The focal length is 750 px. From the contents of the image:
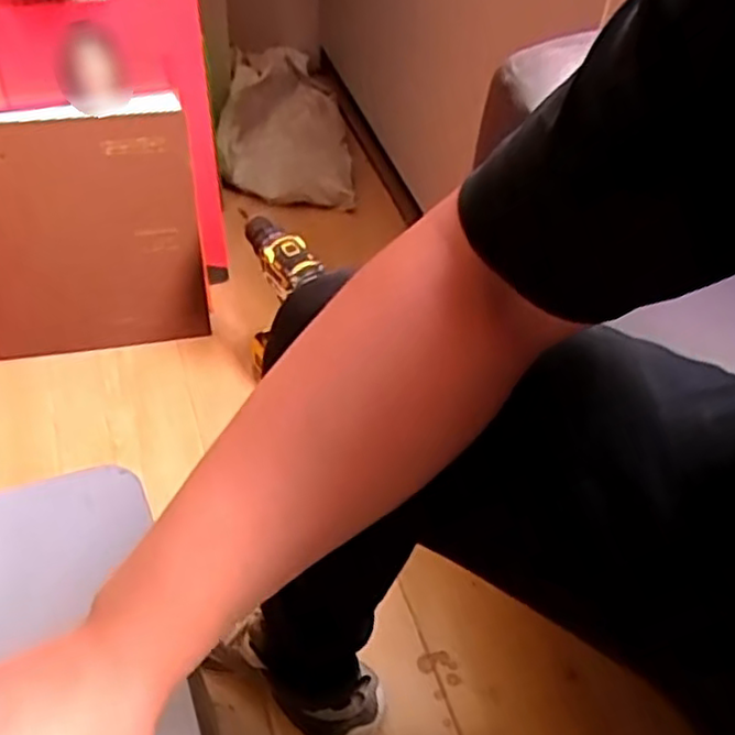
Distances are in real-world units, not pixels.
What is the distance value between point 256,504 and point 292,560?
33 mm

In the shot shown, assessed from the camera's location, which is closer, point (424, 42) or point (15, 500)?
point (15, 500)

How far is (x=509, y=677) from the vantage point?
0.852 metres

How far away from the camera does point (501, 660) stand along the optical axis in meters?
0.864

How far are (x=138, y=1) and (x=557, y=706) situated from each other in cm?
99.1

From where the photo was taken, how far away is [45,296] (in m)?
1.120

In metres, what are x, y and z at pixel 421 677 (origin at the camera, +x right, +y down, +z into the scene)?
(0.064, 0.364, 0.854)

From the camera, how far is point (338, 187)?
1449 millimetres

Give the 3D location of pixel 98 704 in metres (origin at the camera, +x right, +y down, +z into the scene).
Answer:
(-0.114, 0.143, 0.298)

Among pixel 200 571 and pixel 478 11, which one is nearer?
pixel 200 571

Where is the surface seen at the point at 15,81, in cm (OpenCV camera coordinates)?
(-48.3, -38.6, 105.1)

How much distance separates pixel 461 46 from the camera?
1.543 m

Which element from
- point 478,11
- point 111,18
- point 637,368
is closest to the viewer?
point 637,368

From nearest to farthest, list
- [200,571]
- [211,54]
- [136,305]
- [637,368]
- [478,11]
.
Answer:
[200,571], [637,368], [136,305], [211,54], [478,11]

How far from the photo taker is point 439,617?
2.951ft

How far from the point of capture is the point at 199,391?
1.160m

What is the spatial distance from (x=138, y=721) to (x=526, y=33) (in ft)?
5.230

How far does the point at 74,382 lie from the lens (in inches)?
45.23

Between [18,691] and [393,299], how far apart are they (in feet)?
0.775

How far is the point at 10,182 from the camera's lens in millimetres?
1030

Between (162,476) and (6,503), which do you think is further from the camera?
(162,476)

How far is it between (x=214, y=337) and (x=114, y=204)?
0.263 metres

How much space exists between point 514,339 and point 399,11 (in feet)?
4.712
